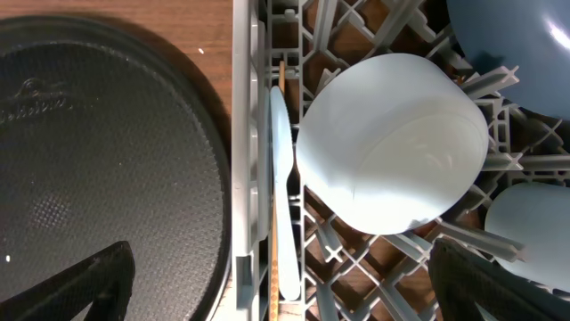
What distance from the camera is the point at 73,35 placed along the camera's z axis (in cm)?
26.7

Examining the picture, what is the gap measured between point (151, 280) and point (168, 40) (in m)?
0.223

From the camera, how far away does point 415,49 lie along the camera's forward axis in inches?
10.13

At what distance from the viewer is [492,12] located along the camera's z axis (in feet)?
0.567

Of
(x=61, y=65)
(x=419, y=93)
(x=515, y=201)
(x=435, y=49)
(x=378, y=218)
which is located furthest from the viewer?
(x=61, y=65)

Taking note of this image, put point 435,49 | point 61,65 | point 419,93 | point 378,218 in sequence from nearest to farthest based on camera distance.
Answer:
point 419,93 < point 378,218 < point 435,49 < point 61,65

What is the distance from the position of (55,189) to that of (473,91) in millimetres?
359

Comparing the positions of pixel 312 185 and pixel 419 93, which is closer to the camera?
pixel 419 93

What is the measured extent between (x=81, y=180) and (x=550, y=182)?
0.410m

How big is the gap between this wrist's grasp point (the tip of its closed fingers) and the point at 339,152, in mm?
82

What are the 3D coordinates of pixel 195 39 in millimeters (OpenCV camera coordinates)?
(-82, -113, 272)

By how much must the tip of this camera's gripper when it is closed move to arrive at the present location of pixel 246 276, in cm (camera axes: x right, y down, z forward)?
(-2.2, 3.8, 8.3)

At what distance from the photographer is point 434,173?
16.3cm

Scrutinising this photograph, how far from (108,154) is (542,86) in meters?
0.340

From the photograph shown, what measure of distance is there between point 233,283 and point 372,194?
0.308ft

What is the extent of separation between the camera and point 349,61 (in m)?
0.260

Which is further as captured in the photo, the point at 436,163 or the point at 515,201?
the point at 515,201

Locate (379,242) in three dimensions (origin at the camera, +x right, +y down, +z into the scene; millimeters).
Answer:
(87, 74, 256)

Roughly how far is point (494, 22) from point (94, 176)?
0.333 metres

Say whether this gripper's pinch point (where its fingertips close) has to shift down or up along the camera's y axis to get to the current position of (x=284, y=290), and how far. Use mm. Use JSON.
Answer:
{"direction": "down", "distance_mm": 74}

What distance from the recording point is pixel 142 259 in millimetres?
262

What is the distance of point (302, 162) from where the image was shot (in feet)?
0.609

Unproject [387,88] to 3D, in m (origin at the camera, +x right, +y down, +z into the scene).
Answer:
(0.056, -0.037, 0.152)

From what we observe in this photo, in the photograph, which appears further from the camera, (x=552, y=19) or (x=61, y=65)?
(x=61, y=65)

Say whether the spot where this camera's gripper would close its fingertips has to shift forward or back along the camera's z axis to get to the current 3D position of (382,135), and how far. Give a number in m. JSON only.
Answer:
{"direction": "forward", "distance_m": 0.054}

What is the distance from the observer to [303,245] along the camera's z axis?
24.4cm

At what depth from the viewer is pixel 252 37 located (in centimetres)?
18.4
